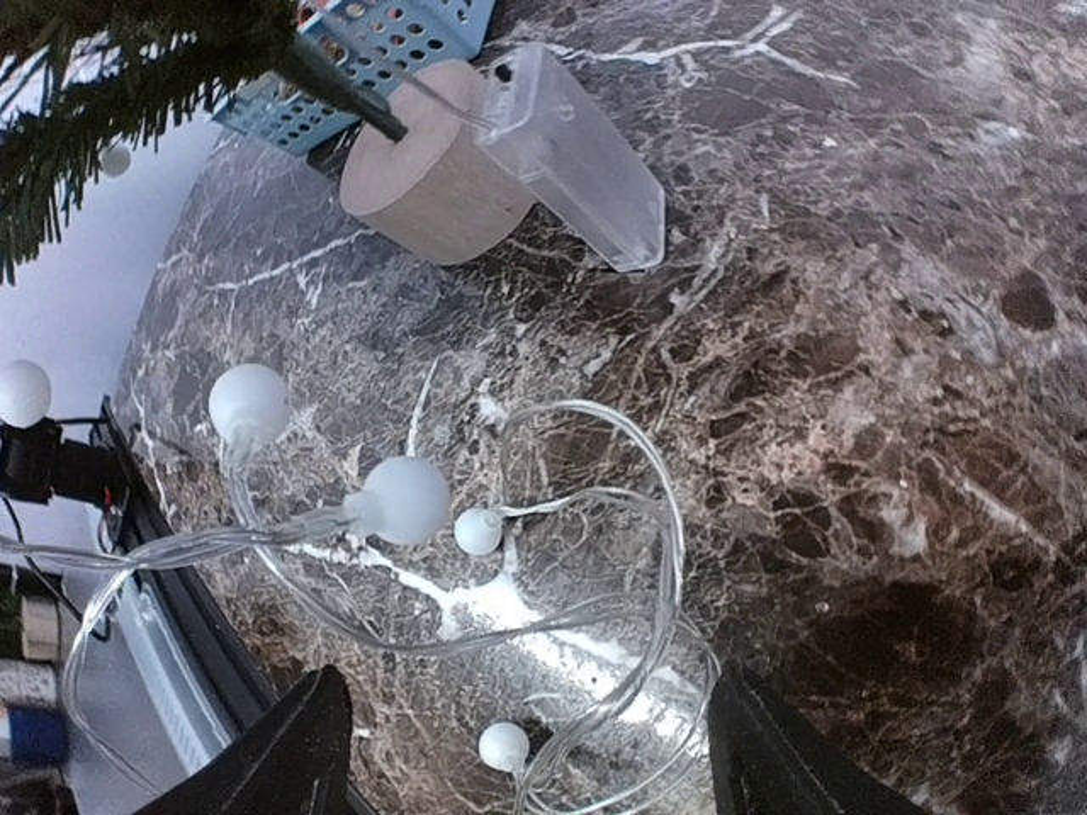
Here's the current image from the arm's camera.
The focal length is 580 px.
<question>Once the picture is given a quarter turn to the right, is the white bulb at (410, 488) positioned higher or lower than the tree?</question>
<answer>Lower.</answer>
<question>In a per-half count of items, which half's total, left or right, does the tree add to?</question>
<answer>Left.</answer>
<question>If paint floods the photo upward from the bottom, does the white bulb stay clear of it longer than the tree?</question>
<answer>No.</answer>
